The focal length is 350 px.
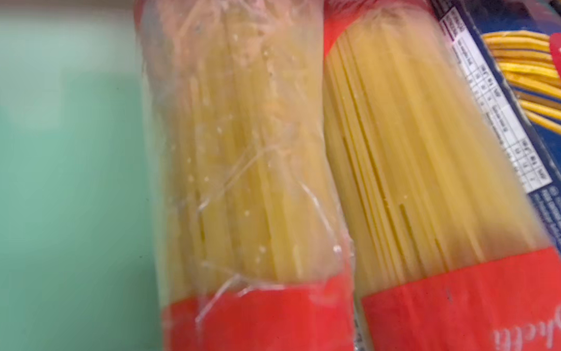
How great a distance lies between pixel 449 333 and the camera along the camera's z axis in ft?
0.325

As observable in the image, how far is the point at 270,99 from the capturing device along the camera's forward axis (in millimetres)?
94

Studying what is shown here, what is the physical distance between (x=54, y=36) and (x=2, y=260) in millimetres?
106

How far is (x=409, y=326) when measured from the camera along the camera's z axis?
10.5 centimetres

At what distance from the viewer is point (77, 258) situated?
4.86 inches

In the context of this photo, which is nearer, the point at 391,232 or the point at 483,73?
the point at 391,232

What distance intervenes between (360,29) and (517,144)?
81 millimetres

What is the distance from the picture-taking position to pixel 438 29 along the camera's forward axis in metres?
0.173

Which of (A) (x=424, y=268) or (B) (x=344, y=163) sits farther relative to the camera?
(B) (x=344, y=163)

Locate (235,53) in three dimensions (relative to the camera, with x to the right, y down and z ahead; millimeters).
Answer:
(-13, -31, 97)

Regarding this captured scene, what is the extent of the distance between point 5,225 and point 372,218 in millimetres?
134

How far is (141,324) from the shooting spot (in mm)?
117

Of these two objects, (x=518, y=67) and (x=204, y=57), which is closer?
(x=204, y=57)

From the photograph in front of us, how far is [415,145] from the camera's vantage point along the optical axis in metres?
0.128

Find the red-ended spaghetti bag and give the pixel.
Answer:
(245, 160)

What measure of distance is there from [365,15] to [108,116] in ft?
0.398

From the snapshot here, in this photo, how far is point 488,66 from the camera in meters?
0.169

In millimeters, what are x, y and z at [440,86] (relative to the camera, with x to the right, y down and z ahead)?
(63, -33, 143)
